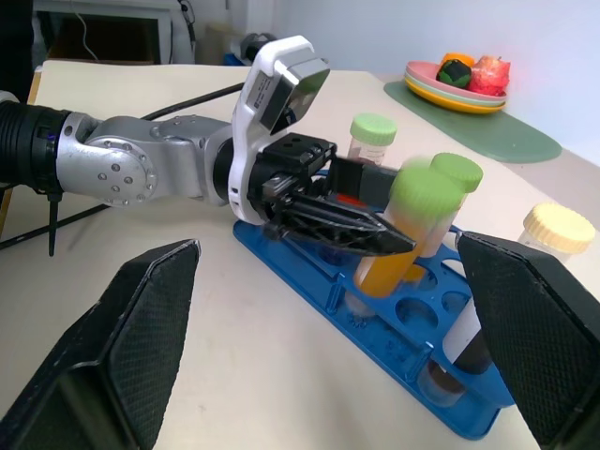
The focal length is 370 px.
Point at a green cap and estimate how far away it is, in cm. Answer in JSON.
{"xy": [371, 128], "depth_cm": 26.4}
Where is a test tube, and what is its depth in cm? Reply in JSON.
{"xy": [426, 197], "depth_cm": 19.0}
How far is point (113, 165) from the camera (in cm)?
23.5
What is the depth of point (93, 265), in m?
0.272
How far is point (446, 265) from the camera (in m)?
0.283
